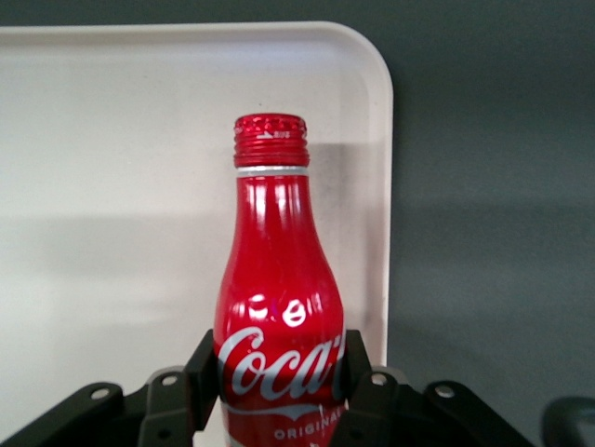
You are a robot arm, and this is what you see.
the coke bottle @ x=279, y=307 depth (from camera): 11.8 centimetres
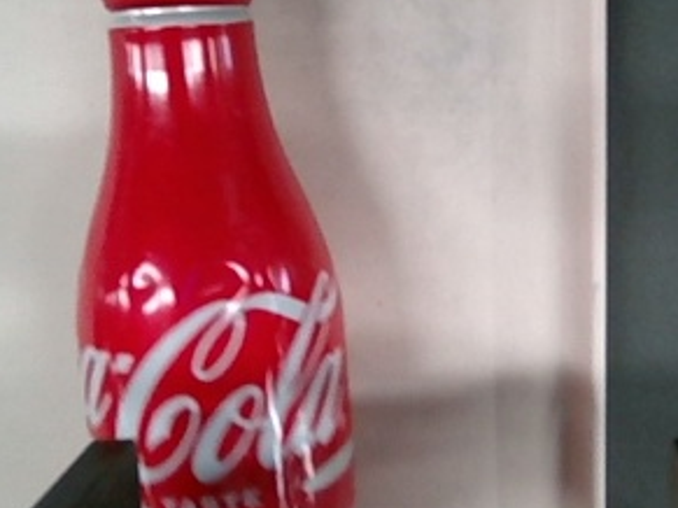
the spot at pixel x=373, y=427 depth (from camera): 22.0 centimetres
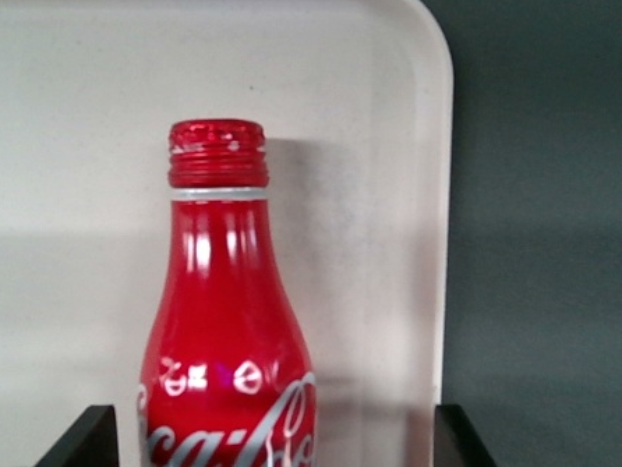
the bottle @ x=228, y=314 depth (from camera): 13.8 centimetres
